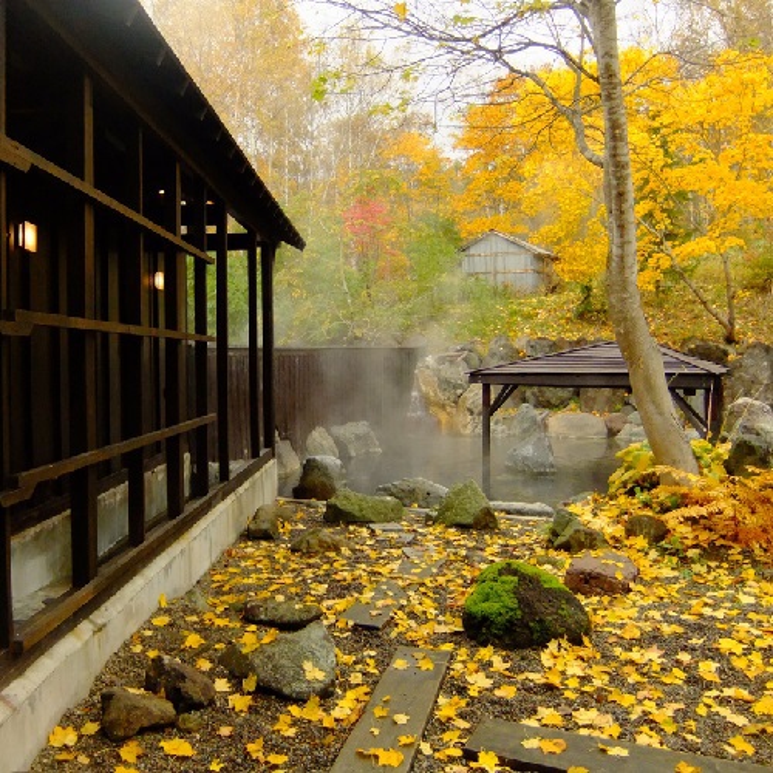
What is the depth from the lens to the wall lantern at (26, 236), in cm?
530.9
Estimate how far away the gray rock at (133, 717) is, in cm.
335.5
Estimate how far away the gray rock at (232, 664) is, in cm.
401.2
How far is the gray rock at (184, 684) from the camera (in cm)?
362.9
